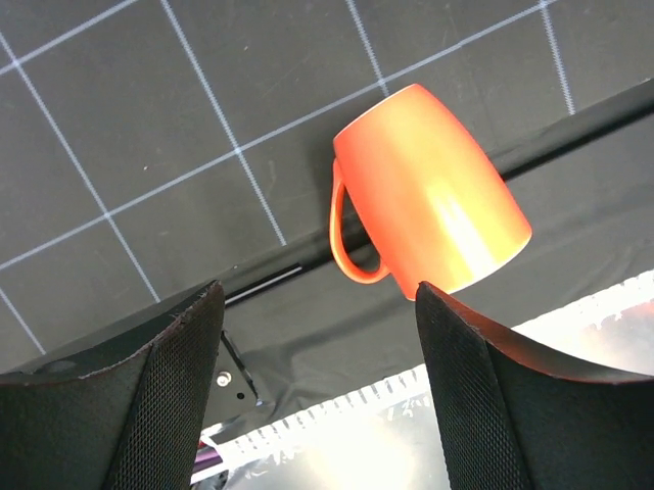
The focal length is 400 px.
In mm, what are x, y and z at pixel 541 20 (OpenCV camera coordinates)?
(134, -142, 248)

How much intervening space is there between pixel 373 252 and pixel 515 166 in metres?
0.11

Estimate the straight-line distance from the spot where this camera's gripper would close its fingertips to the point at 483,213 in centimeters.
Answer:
10.3

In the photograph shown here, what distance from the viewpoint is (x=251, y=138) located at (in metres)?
0.27

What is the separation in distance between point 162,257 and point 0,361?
16.1 centimetres

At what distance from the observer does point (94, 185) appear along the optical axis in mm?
274

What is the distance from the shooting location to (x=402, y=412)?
0.32 meters

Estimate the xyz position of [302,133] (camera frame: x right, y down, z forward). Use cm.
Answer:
(-1.7, -7.6, 26.6)

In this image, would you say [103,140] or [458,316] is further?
[103,140]

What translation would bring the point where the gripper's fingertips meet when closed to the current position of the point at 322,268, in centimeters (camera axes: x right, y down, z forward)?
(-0.1, -0.3, 13.8)

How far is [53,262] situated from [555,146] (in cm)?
36.5

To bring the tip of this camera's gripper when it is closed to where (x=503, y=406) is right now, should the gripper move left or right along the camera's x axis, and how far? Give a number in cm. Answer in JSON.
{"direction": "right", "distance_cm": 3.8}

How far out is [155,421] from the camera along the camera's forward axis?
0.09 meters

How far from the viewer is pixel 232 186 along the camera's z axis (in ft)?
0.90

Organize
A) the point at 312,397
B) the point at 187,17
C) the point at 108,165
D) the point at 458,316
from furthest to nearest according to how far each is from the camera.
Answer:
1. the point at 312,397
2. the point at 108,165
3. the point at 187,17
4. the point at 458,316

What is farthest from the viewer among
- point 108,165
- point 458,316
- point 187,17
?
point 108,165

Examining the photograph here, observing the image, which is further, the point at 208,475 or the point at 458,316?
the point at 208,475

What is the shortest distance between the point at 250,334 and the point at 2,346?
0.638ft

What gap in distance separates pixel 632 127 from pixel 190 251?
1.024 ft

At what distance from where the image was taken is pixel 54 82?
0.843 ft

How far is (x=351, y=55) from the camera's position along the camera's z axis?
0.25 meters

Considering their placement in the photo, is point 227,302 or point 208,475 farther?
point 208,475

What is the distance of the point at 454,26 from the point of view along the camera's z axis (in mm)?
249

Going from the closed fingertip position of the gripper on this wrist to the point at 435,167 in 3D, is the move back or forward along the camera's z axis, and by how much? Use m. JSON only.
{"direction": "forward", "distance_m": 0.051}

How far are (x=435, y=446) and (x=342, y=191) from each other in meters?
0.22

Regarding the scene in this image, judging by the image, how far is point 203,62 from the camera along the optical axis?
25.4 cm

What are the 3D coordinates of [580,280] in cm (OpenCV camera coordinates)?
(18.3, 2.4, 28.8)
